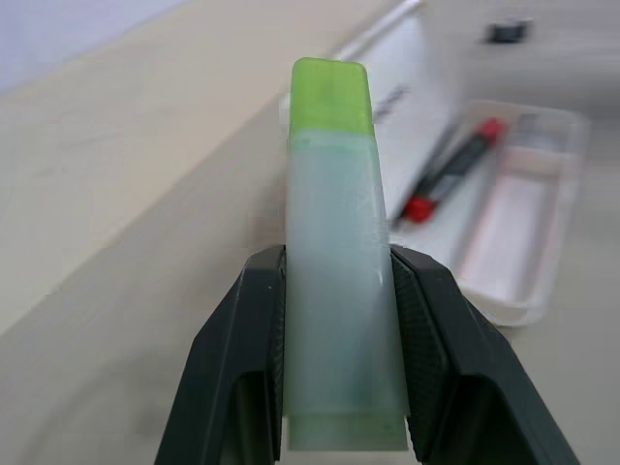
In the depth comparison of the spot at (x=318, y=340) and the spot at (x=308, y=97), the closer one is the spot at (x=318, y=340).
The estimated depth of the spot at (x=287, y=315) from the camera is 8.1 centimeters.
As far as I can tell, the spot at (x=367, y=290) is 8.2 centimeters from the camera.
The distance from the camera to the spot at (x=225, y=303) is 7.1 centimeters.
From the viewpoint of this photo, the spot at (x=195, y=162) is 32.5 centimeters away.
